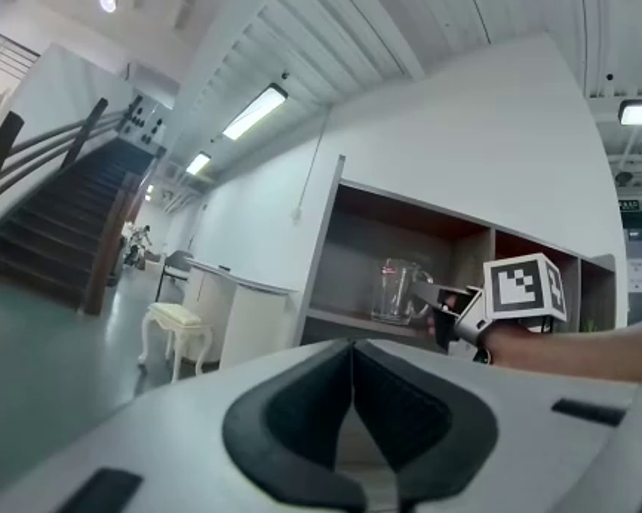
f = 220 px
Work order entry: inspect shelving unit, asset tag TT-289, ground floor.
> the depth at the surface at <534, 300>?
Approximately 16.0 centimetres
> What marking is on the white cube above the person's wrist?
A black-and-white square fiducial marker
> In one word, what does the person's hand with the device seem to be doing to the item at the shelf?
Grasping
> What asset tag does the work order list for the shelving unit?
The work order lists asset tag TT-289.
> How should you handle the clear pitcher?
Gently, keeping it upright
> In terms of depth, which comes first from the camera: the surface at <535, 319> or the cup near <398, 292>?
The surface at <535, 319>
